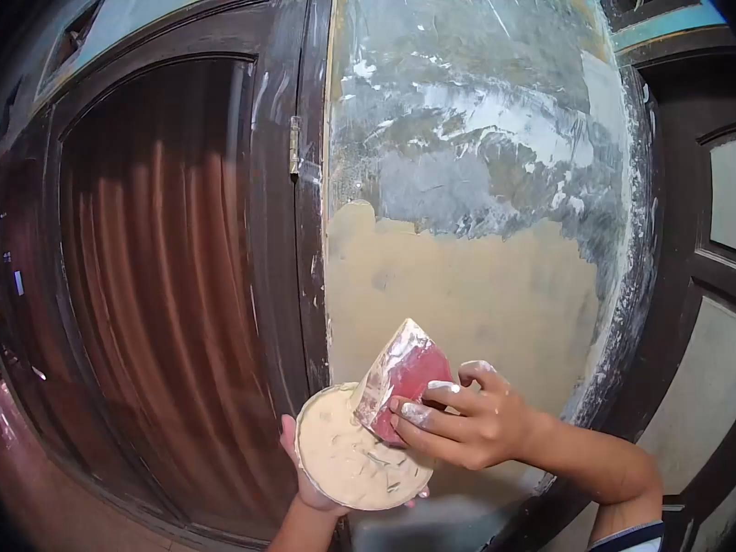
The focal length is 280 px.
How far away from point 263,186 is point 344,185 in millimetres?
117

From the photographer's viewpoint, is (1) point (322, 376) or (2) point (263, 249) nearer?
(2) point (263, 249)

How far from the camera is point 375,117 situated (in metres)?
0.34

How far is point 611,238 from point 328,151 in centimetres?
52.9

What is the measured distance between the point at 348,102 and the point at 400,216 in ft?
0.58

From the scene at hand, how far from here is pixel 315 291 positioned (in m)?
0.40

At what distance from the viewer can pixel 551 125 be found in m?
0.34

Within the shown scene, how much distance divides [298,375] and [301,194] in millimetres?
288

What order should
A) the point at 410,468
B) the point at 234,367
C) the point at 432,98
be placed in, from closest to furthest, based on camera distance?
the point at 410,468 → the point at 432,98 → the point at 234,367

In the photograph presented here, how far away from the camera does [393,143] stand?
1.142ft

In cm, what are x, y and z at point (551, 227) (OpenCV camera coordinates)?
(29.8, -8.0, 38.6)

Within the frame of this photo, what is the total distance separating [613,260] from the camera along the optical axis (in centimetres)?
40.1

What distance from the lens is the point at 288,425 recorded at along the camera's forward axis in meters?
0.24

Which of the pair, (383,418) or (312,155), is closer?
(383,418)

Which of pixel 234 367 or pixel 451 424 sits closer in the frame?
pixel 451 424

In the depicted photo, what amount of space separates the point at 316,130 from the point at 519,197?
0.31 metres

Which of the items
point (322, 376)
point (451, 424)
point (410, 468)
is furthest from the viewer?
point (322, 376)

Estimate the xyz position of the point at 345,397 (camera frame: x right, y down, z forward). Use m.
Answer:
(-0.026, 0.138, 0.301)

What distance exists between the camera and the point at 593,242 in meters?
0.39

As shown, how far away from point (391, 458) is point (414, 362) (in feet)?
0.36

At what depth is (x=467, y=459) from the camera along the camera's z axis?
0.18 m

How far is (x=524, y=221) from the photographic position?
380 millimetres

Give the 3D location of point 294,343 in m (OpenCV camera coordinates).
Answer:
(-0.117, 0.107, 0.430)
